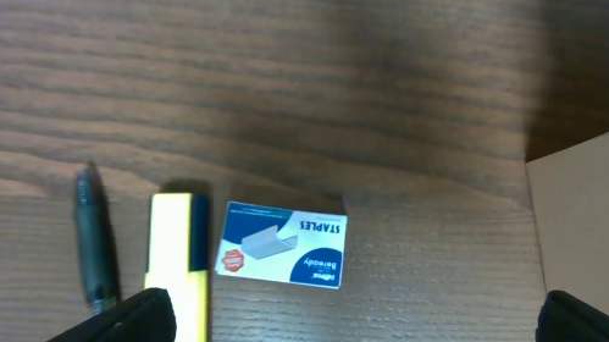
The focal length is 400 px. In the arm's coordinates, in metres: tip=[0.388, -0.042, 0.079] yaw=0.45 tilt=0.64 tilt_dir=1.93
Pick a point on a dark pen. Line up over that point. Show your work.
Dark pen: pixel (90, 209)
Spot straight below the gripper: (339, 283)
Gap right in the image ~ -0.107 m
Gap up in the image ~ 0.029 m
Image right, in the arm's axes = (cos(yaw), sin(yaw)) = (cos(0.45), sin(0.45)) = (0.900, 0.435)
Image up, in the arm's axes = (-sin(yaw), cos(yaw)) = (-0.435, 0.900)
Move = gap right * image right + gap up * image up = -0.107 * (0.900, 0.435) + 0.029 * (-0.435, 0.900) = (-0.109, -0.020) m
Target = tip + move = (0.388, -0.042) + (-0.109, -0.020) = (0.279, -0.062) m
Distance to move = sqrt((-0.109)**2 + (-0.020)**2) = 0.111 m
Lined up before the move (within 0.02 m)? 0.111 >= 0.02, so no
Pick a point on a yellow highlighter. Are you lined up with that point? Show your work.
Yellow highlighter: pixel (177, 260)
Spot straight below the gripper: (339, 283)
Gap right in the image ~ -0.066 m
Gap up in the image ~ 0.008 m
Image right, in the arm's axes = (cos(yaw), sin(yaw)) = (cos(0.45), sin(0.45)) = (0.900, 0.435)
Image up, in the arm's axes = (-sin(yaw), cos(yaw)) = (-0.435, 0.900)
Move = gap right * image right + gap up * image up = -0.066 * (0.900, 0.435) + 0.008 * (-0.435, 0.900) = (-0.063, -0.022) m
Target = tip + move = (0.388, -0.042) + (-0.063, -0.022) = (0.325, -0.064) m
Distance to move = sqrt((-0.063)**2 + (-0.022)**2) = 0.067 m
Lined up (within 0.02 m)? 0.067 >= 0.02, so no
